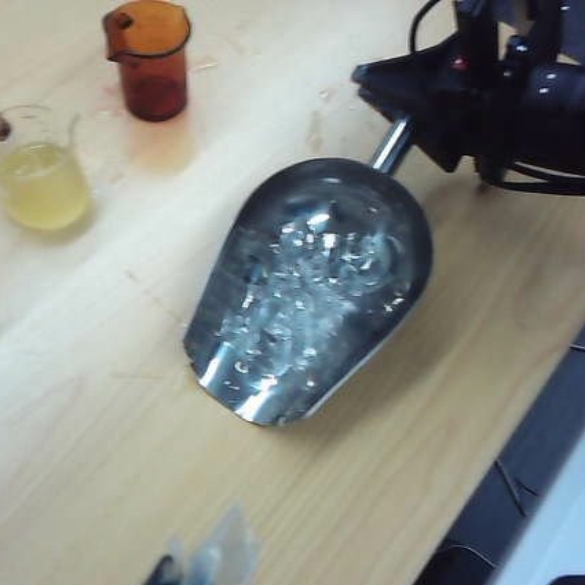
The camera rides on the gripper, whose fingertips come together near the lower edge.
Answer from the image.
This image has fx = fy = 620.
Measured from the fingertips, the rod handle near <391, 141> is 35.2 centimeters away.
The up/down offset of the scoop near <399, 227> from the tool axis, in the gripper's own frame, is 4.6 centimeters down.
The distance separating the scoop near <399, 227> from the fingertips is 30.9 centimeters.
